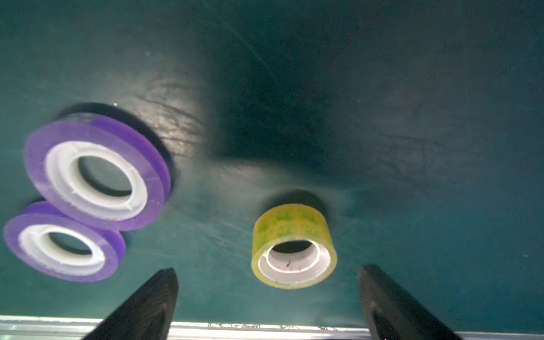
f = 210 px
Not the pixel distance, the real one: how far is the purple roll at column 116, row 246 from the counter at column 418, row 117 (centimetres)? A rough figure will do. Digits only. 16
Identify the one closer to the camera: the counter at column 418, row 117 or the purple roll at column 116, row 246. counter
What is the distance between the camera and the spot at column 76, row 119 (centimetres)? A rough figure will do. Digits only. 7
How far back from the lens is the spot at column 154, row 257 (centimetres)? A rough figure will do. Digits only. 12
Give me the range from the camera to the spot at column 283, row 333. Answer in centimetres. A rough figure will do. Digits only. 18
